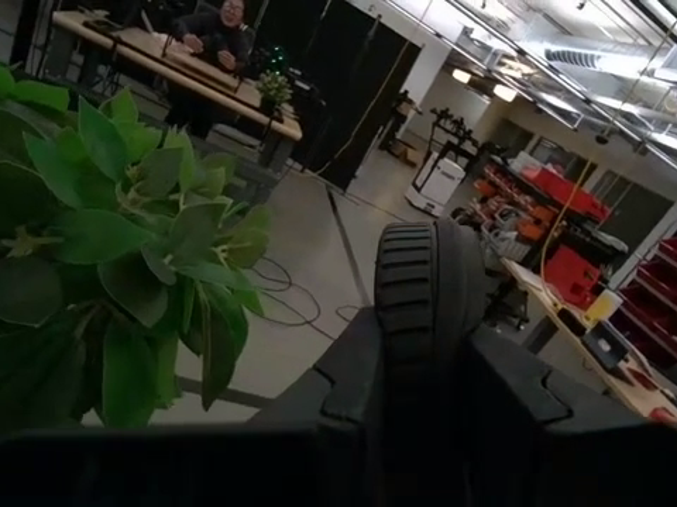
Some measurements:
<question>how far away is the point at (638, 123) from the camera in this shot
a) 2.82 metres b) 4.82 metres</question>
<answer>b)</answer>
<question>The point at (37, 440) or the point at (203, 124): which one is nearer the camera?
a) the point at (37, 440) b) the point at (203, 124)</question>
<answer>a)</answer>
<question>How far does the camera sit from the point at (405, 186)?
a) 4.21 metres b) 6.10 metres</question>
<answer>b)</answer>
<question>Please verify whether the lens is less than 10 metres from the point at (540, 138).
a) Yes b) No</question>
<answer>a)</answer>
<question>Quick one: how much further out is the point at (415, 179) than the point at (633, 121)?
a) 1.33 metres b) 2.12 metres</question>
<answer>a)</answer>
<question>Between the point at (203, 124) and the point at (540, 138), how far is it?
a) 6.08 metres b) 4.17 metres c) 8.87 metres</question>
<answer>b)</answer>
